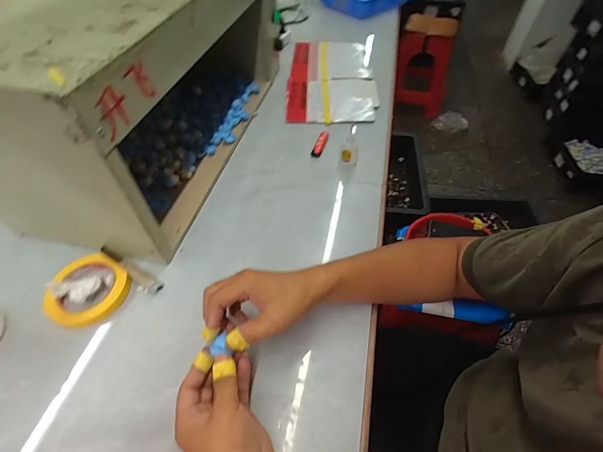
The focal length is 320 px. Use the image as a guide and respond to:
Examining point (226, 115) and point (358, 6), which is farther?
point (358, 6)

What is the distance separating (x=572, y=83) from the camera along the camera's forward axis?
1.58m

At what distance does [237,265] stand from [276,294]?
0.17 metres

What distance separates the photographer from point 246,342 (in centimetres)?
35.1

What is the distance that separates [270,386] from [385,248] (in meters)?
0.24

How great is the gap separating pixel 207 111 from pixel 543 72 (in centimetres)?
216.1

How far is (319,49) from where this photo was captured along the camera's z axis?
0.90 meters

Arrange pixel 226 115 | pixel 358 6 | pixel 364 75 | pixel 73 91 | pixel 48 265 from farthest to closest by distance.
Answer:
pixel 358 6 > pixel 364 75 > pixel 226 115 > pixel 48 265 > pixel 73 91

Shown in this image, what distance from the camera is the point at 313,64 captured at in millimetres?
843

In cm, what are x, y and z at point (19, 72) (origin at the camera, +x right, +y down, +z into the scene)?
(-27.2, -14.8, 30.7)

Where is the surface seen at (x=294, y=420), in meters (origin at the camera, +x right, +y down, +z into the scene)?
(-0.009, 0.223, 0.364)

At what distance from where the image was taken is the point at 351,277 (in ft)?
1.33

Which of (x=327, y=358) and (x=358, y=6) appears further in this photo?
(x=358, y=6)

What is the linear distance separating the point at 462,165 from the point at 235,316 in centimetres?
159.8

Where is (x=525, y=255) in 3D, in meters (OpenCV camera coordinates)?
(0.247, 0.032, 0.351)

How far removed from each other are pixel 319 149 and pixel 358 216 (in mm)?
173

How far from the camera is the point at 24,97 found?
292 mm

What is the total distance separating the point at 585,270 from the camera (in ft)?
0.89

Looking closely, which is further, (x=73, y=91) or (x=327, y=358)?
(x=327, y=358)

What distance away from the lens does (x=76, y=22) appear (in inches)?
14.61

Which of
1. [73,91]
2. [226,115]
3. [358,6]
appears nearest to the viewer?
[73,91]

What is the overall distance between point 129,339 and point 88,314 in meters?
0.07

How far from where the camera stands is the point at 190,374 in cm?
34.7
